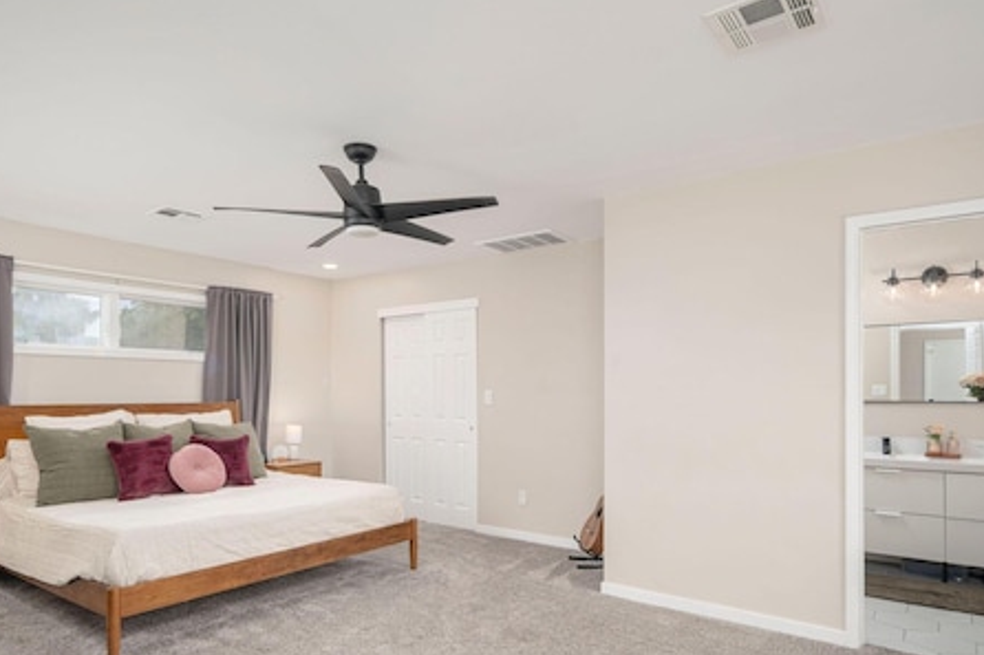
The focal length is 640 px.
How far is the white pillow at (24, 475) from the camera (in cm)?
393.2
